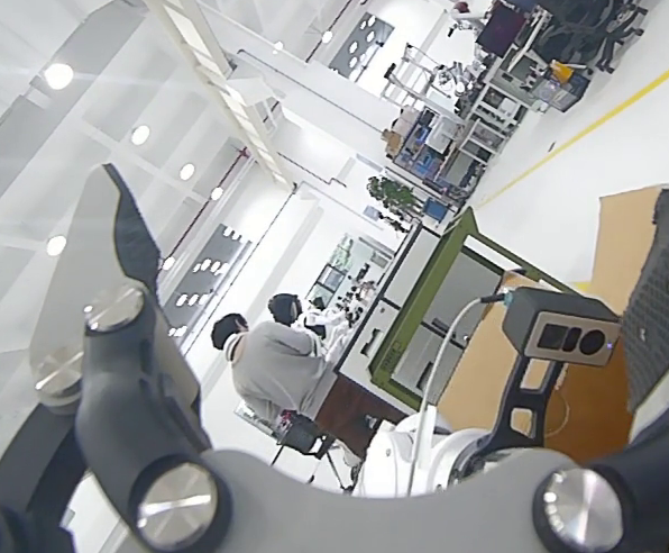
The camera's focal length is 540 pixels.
**How much is the distance from the surface at (437, 273) to the surface at (286, 204)?
A) 8.56 m
B) 13.63 m
C) 5.37 m**
C)

**What's the distance from my viewpoint to the surface at (437, 273)?
A) 4.18 m
B) 19.09 m
C) 8.93 m
D) 1.95 m**
D)

**The surface at (397, 10) and the surface at (286, 204): which one is nearer to the camera?
A) the surface at (397, 10)
B) the surface at (286, 204)**
A)

**How far is the surface at (299, 248) to the surface at (615, 218)?
A) 34.93 m
B) 11.56 m
C) 6.65 m
D) 20.10 m**
C)

**How far does the camera sit from the surface at (298, 201)?
A) 7.11 m
B) 3.66 m
C) 13.79 m**
A)

**Give me the depth of the surface at (373, 9).
A) 6.21 m
B) 2.82 m
C) 13.66 m**
A)

**In this picture, how far from the camera is the surface at (615, 218)?
A) 0.26 m
B) 1.09 m
C) 0.12 m
D) 0.53 m**
D)

**Along the viewing direction, how far away is the surface at (299, 248)?
A) 7.13 m
B) 4.03 m**
A)

